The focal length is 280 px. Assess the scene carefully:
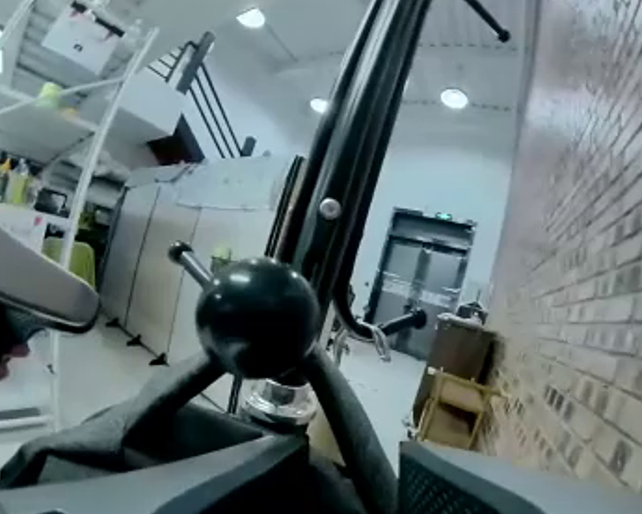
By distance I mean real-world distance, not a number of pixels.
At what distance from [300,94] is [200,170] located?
3891mm

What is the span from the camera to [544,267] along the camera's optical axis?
0.97 meters

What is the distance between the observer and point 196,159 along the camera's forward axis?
3.59 m

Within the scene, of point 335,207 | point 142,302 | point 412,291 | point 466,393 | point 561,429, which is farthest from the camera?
point 412,291

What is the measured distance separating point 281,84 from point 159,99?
7.930ft

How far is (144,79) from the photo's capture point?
2.87 m

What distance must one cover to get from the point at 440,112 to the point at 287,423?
5759mm

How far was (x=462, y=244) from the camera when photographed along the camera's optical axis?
4.19 m

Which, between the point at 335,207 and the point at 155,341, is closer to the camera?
the point at 335,207

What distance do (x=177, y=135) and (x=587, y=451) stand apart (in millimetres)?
4308

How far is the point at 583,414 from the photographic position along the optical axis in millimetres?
343

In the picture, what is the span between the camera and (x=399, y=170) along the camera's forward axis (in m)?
4.92

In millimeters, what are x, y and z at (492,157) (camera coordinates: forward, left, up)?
(4116, -2760, 1750)

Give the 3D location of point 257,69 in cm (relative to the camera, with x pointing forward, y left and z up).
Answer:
(438.2, 109.6, 310.8)

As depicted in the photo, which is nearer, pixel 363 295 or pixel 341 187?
pixel 341 187

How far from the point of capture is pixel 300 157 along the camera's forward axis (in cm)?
168.7

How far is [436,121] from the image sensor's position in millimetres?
4719
